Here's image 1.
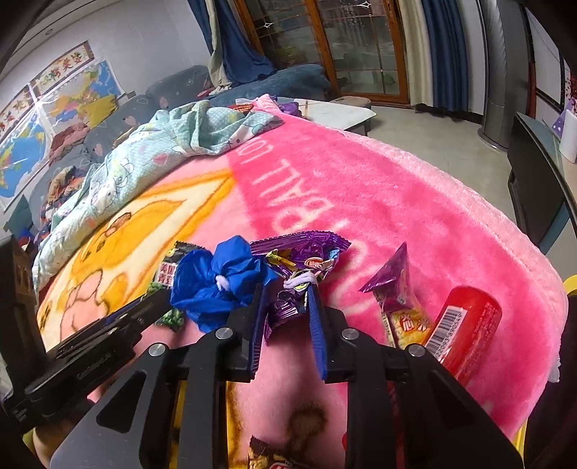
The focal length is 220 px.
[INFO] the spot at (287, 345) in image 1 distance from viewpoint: 12.3 cm
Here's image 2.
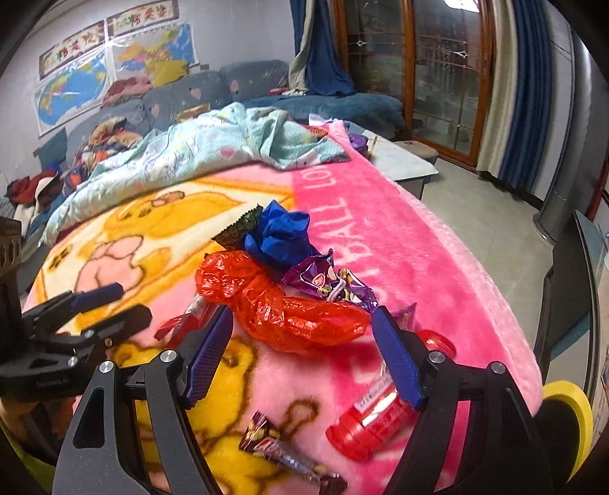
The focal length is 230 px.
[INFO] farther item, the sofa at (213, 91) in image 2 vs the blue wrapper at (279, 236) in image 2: The sofa
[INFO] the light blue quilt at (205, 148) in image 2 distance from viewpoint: 41.6 cm
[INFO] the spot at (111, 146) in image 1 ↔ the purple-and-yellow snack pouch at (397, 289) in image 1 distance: 256.6 cm
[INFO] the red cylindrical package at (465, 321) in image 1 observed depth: 6.6 cm
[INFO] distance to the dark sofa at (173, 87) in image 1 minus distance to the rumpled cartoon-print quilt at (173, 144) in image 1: 159.2 cm
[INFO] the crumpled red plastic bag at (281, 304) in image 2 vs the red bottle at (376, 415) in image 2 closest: The red bottle
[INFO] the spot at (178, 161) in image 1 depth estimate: 37.1 cm
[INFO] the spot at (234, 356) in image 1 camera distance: 6.8 cm
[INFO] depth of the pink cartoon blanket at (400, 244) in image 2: 24.7 cm
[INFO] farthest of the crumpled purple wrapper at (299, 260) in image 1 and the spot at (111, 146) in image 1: The spot at (111, 146) in image 1
